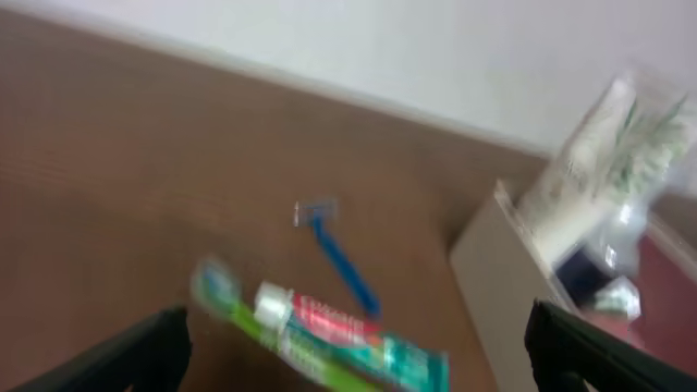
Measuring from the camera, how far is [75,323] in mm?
214

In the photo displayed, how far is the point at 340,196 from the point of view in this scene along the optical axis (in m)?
0.39

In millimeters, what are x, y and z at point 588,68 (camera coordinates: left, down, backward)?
(-382, -207, -562)

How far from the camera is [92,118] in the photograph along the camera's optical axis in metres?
0.36

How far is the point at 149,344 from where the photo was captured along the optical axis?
0.255ft

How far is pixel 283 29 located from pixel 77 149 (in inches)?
12.82

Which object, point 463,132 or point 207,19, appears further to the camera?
point 463,132

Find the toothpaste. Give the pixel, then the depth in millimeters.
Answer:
(349, 333), 246 millimeters

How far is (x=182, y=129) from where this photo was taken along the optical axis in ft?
1.29

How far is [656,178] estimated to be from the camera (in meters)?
0.21

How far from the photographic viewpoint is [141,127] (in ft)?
1.23

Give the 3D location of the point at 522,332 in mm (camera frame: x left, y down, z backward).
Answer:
(-120, 95, -246)

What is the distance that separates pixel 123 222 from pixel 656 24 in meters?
0.73

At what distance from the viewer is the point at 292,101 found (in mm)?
518

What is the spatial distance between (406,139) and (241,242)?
0.32 meters

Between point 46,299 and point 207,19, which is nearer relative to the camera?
point 46,299

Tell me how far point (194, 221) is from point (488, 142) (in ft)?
1.66

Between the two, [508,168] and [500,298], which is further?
[508,168]
